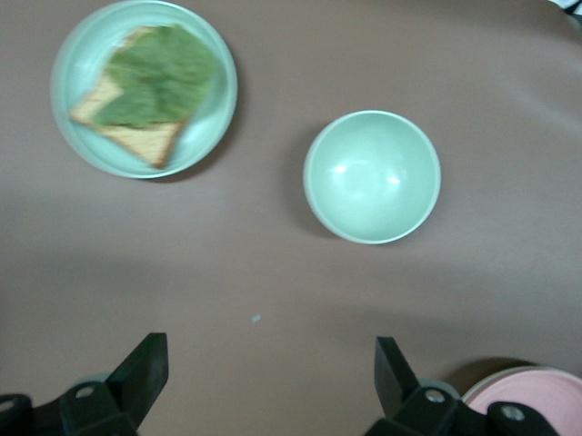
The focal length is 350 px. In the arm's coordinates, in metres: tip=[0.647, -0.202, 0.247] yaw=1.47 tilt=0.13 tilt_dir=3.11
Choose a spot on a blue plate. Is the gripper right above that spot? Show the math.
Blue plate: pixel (89, 45)
Going straight down, the gripper lands at: (287, 284)
Error right in the picture ≈ -0.219 m
Error up in the picture ≈ 0.276 m
Picture right, in the arm's axes = (cos(yaw), sin(yaw)) = (cos(1.47), sin(1.47)) = (0.101, 0.995)
Picture up, in the arm's axes = (-sin(yaw), cos(yaw)) = (-0.995, 0.101)
Move = error right * picture right + error up * picture up = -0.219 * (0.101, 0.995) + 0.276 * (-0.995, 0.101) = (-0.297, -0.190) m
Goal = tip + move = (0.647, -0.202) + (-0.297, -0.190) = (0.350, -0.392) m
Length of the move = sqrt((-0.297)^2 + (-0.190)^2) = 0.353 m
Lined up (within 0.02 m)? 0.353 >= 0.02, so no
